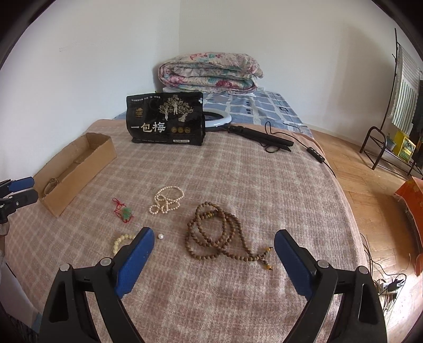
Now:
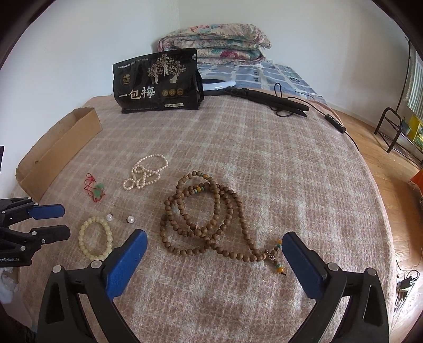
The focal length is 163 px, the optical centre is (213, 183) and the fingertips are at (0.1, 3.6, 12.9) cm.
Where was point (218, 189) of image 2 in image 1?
[224, 215]
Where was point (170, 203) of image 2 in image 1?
[191, 225]
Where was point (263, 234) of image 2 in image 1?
[256, 244]
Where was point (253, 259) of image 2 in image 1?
[250, 259]
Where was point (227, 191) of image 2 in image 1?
[230, 216]
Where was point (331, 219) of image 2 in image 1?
[305, 233]
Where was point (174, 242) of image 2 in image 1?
[195, 251]
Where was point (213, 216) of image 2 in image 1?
[222, 233]
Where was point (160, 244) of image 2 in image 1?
[185, 253]
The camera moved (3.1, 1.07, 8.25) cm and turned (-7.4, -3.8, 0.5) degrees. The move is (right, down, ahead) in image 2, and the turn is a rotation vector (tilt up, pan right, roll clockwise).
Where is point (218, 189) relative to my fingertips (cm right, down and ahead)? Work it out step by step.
Match in image 1: (224, 215)
Lens distortion: small
With the camera's turn undone = (224, 215) rotated by (7.4, 3.8, -0.5) degrees = (235, 194)
Shift in x = 235 − 218 = 17 px
Pixels from centre = 235 − 213 = 22 px
Depth = (focal length × move right − pixels from centre × move ahead) ÷ shift = (163 × 3.1 − 22 × 8.25) ÷ 17 = (505.3 − 181.5) ÷ 17 = 323.8 ÷ 17 = 19.0 cm
Right of the camera = (x − centre x) × depth ÷ focal length = (218 − 213) × 19.0 ÷ 163 = 0.6 cm
Down from the camera = (y − centre y) × depth ÷ focal length = (189 − 183) × 19.0 ÷ 163 = 0.7 cm
From the fingertips = (right, down, depth) − fingertips = (0.6, 0.7, 19.0) − (0.1, 3.6, 12.9) = (0.5, -2.9, 6.1) cm
If I closed now, would that point be between the fingertips? no
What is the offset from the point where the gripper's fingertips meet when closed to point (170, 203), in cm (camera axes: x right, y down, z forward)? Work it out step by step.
Match in image 1: (191, 225)
Lens distortion: small
With the camera's turn undone = (191, 225) rotated by (7.4, 3.8, -0.5) degrees = (203, 203)
Shift in x = 203 − 170 = 33 px
Pixels from centre = 203 − 213 = -10 px
Depth = (focal length × move right − pixels from centre × move ahead) ÷ shift = (163 × 3.1 − (-10) × 8.25) ÷ 33 = (505.3 − (-82.5)) ÷ 33 = 587.8 ÷ 33 = 17.8 cm
Right of the camera = (x − centre x) × depth ÷ focal length = (170 − 213) × 17.8 ÷ 163 = -4.7 cm
Down from the camera = (y − centre y) × depth ÷ focal length = (203 − 183) × 17.8 ÷ 163 = 2.2 cm
From the fingertips = (right, down, depth) − fingertips = (-4.7, 2.2, 17.8) − (0.1, 3.6, 12.9) = (-4.8, -1.4, 4.9) cm
If I closed now, would that point be between the fingertips? no
